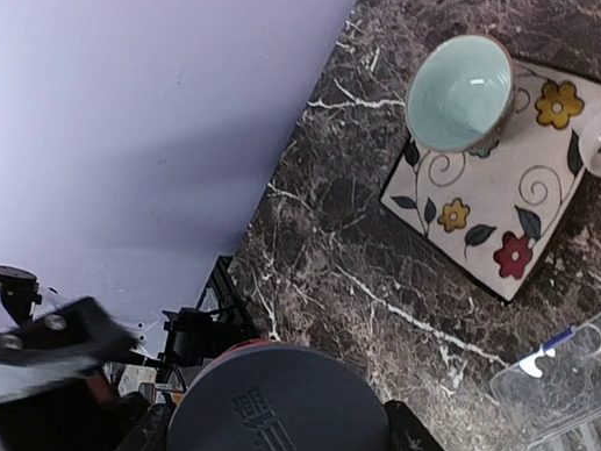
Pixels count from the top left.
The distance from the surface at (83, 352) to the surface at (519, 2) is 49.0 cm.
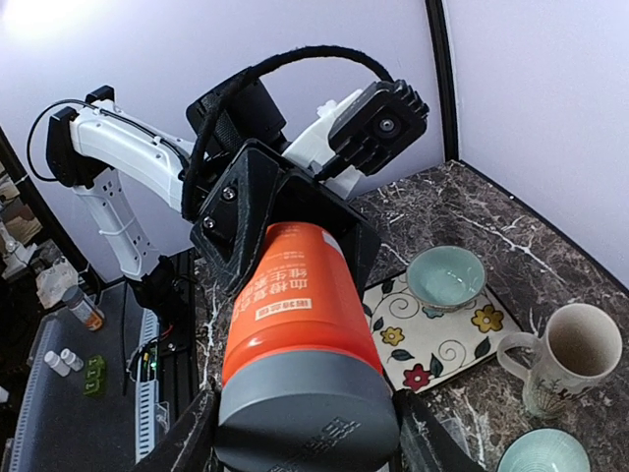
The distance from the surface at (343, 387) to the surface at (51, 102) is 76.7 cm.
